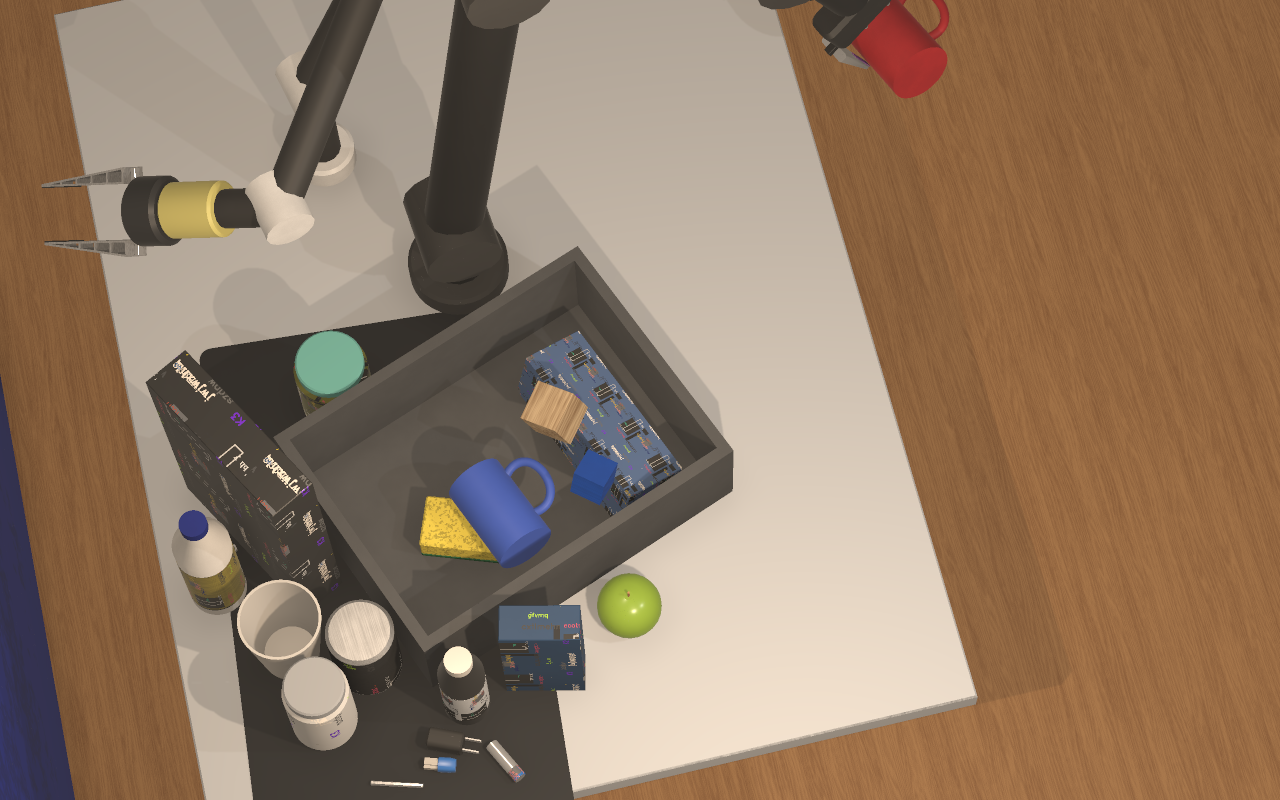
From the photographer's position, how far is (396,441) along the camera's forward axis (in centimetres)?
366.2

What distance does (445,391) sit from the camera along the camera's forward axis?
12.089 feet

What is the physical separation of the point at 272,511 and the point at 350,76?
486 millimetres

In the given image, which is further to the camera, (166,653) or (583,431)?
(166,653)

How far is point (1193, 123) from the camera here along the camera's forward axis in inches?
176.81

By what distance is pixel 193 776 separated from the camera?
415.1 cm

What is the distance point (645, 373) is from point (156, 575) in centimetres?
93.6

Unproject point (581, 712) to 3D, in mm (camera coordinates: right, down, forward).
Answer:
(-63, 339, 3538)

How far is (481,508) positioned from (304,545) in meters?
0.208

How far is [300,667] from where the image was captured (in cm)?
343.5

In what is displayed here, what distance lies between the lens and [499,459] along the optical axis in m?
3.651

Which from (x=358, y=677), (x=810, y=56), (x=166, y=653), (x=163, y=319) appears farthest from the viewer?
(x=810, y=56)

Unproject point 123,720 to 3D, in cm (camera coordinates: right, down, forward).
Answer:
(-66.3, 41.1, 418.2)

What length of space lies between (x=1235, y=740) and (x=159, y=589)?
1400mm

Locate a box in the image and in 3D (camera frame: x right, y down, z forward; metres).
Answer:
(542, 647), at (-0.102, 0.259, 3.412)

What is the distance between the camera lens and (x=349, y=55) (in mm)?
3453

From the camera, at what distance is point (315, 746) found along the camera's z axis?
3.508 metres

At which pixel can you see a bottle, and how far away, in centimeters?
[463,686], 342.9 centimeters

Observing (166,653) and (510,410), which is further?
(166,653)
